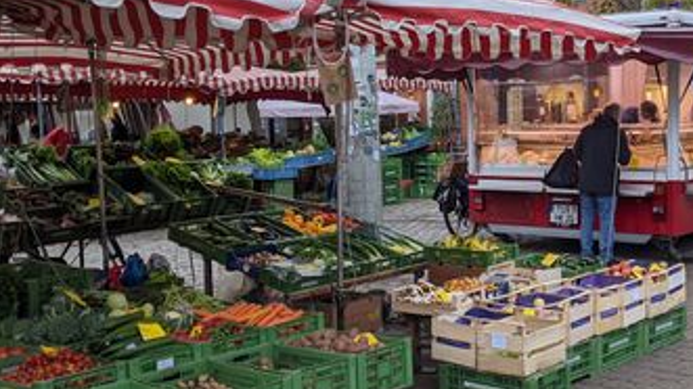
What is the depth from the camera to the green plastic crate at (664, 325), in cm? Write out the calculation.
Edges: (646, 336), (687, 320)
Physical size parallel to the image plane ≈ 33.0 cm
Size in pixels = √((687 - 646)² + (336 - 320)²) = 44 px
Focal length ≈ 980 px
Depth = focal length × physical size / size in pixels = 980 × 33.0 / 44 = 735.0 cm
